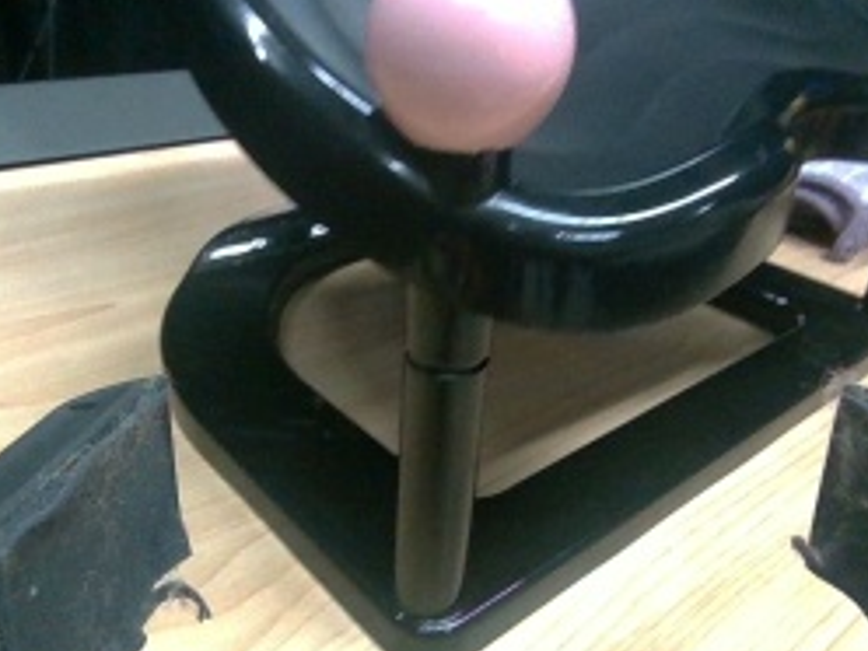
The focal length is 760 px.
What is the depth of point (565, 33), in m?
0.106
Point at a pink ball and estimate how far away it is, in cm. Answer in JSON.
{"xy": [474, 54], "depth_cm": 10.2}
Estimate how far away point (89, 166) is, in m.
0.450
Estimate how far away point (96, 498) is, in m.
0.080
